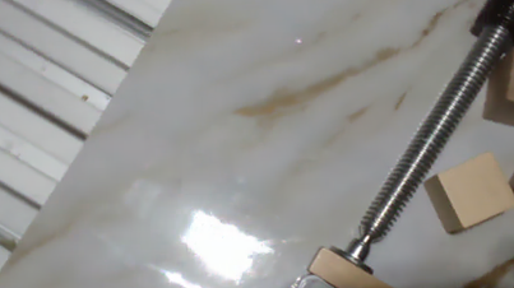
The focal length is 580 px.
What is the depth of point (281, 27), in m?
0.322
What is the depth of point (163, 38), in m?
0.322
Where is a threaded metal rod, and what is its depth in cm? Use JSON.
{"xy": [491, 45], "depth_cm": 30.1}
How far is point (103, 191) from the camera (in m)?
0.314
